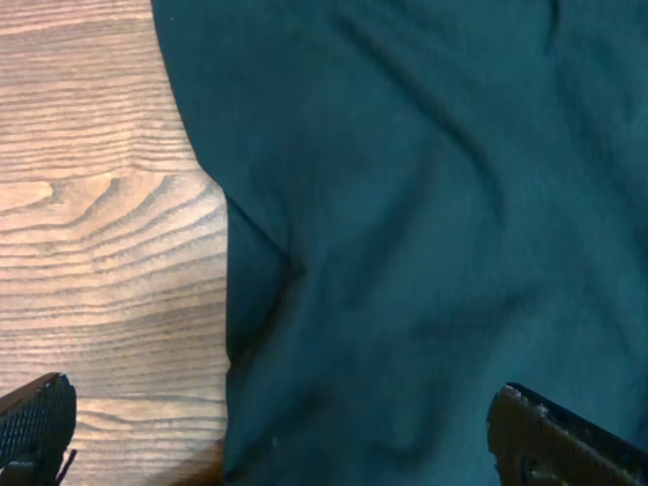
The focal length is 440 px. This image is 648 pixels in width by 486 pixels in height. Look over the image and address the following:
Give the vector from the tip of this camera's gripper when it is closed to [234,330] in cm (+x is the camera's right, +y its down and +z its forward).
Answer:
(-3.9, 1.3, 13.6)

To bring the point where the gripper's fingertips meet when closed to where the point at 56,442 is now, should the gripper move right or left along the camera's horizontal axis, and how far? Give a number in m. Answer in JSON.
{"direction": "left", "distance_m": 0.045}

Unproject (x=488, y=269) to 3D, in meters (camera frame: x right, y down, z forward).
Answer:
(0.084, 0.014, 0.234)

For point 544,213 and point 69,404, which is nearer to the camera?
point 69,404

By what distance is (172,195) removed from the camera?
233mm

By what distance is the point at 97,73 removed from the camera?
23.5cm

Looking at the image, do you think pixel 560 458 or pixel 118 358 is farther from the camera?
pixel 118 358

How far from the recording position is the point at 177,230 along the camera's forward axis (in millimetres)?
233

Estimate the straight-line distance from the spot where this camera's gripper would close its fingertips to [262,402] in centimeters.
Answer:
14.5

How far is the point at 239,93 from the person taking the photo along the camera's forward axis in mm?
235

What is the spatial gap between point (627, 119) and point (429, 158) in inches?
4.01

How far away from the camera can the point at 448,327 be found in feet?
0.763

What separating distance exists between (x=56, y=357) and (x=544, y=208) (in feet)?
0.899

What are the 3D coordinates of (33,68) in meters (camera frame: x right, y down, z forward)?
(-0.166, -0.100, 0.234)

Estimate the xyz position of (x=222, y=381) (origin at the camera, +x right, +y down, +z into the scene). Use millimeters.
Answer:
(-55, 74, 231)

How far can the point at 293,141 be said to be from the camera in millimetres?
235

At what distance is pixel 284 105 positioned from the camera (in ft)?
0.773

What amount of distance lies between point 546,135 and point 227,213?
0.564 ft

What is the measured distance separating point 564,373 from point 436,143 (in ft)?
0.441

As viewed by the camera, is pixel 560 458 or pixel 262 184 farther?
pixel 262 184

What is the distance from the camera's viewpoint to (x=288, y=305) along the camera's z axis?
0.758 ft

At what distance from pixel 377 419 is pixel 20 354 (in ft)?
0.651

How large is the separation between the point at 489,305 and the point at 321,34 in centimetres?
16.9

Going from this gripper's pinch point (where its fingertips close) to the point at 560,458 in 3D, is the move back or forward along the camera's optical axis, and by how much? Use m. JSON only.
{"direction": "back", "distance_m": 0.018}

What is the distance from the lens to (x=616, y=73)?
23.9 cm
